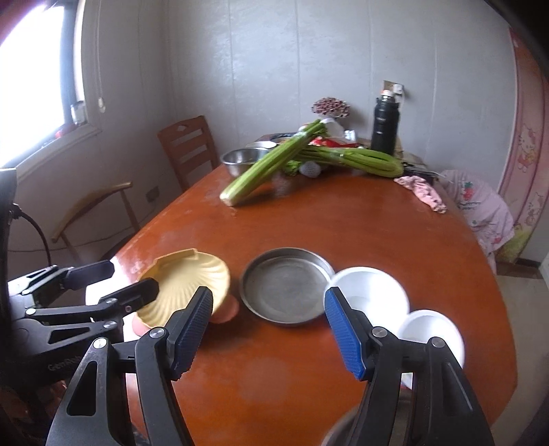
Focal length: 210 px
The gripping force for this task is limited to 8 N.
Tell me whether the steel pan at pixel (285, 284) is closer to the camera than the spot at (130, 80). (yes/no)
yes
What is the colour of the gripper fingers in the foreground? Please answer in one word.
Black
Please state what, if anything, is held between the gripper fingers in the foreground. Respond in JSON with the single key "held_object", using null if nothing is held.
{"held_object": null}
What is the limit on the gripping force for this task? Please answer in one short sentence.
The gripping force is limited to 8 N.
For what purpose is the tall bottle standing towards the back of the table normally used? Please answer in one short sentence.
It is normally used for storing and carrying drinks.
